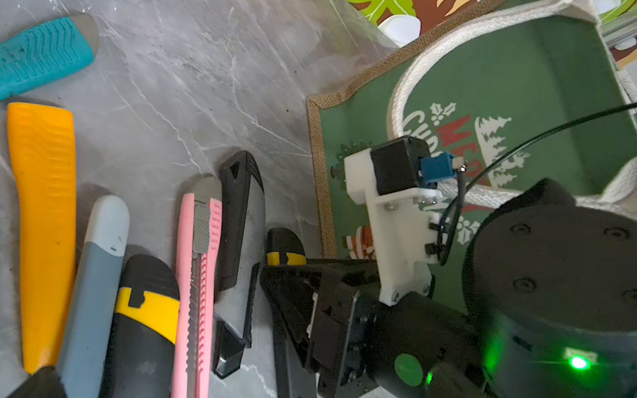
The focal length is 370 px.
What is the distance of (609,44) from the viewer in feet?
2.649

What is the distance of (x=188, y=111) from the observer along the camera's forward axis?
289mm

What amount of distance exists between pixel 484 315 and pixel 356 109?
10.98 inches

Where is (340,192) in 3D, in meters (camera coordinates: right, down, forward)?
(0.019, -0.007, 0.393)

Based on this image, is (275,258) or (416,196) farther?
(275,258)

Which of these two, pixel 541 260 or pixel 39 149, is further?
pixel 39 149

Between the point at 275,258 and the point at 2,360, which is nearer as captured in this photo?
the point at 2,360

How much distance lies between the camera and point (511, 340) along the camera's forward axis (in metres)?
0.142

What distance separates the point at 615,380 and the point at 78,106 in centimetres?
27.8

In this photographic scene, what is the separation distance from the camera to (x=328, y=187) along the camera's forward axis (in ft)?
1.295

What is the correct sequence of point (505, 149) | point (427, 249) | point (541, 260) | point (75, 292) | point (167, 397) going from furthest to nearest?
point (505, 149)
point (427, 249)
point (167, 397)
point (75, 292)
point (541, 260)

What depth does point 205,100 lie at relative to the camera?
1.002 ft

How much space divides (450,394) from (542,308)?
5.7 centimetres

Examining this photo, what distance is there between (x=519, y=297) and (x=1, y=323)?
22.3 cm

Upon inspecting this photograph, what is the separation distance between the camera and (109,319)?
0.612 feet

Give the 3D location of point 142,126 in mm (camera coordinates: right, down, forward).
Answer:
(-130, -50, 251)

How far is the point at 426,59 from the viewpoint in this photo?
29.5 centimetres

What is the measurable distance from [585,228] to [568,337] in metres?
0.045

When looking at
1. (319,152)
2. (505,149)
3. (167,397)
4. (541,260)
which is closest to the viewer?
(541,260)

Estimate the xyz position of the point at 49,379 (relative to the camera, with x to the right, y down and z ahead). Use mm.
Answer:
(-65, 41, 80)

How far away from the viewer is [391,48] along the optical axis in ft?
2.211

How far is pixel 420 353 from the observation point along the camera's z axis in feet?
0.687

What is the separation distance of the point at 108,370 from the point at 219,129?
192mm
